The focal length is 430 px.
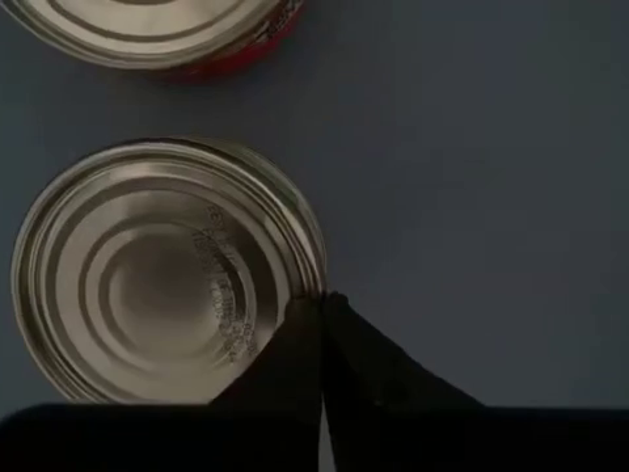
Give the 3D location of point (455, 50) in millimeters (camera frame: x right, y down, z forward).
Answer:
(35, -47, 111)

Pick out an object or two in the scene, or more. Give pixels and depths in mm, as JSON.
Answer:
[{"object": "silver-lidded tin", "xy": [168, 269], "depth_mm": 105}]

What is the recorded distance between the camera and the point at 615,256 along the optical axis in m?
0.125

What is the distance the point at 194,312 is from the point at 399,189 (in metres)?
0.064

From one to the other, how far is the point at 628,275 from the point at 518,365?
0.128ft

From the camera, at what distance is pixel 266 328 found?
0.352 ft

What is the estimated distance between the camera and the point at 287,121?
114mm

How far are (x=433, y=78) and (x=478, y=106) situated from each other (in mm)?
14

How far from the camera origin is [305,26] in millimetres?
109

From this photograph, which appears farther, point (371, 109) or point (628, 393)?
point (628, 393)

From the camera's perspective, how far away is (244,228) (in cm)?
10.3

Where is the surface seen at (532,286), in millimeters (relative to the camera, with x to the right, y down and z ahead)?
(62, 14, 127)

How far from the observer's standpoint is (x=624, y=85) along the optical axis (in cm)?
11.4

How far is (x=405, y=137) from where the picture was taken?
11.6 centimetres

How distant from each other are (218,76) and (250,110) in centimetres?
1.2

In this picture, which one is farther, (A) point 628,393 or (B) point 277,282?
(A) point 628,393

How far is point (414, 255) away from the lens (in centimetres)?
12.4

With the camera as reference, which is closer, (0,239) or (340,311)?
(340,311)
